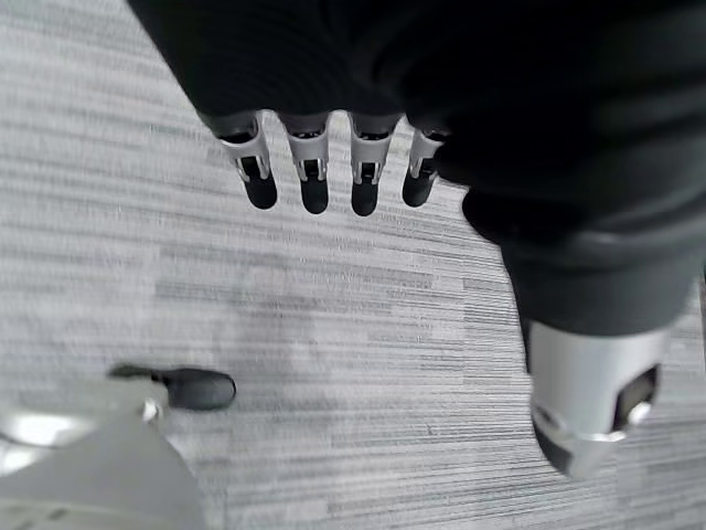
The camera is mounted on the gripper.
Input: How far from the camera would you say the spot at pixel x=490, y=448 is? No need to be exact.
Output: 74 centimeters
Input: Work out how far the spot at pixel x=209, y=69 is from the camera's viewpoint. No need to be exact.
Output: 6 centimeters
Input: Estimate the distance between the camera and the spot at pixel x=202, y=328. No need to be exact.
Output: 57 centimeters
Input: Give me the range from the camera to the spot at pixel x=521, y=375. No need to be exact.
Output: 80 centimeters
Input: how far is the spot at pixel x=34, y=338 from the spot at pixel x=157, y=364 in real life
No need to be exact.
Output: 16 centimeters
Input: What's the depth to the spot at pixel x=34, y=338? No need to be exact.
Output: 49 centimeters
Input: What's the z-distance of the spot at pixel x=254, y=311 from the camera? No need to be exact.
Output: 60 centimeters
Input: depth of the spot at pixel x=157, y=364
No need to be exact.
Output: 54 centimeters
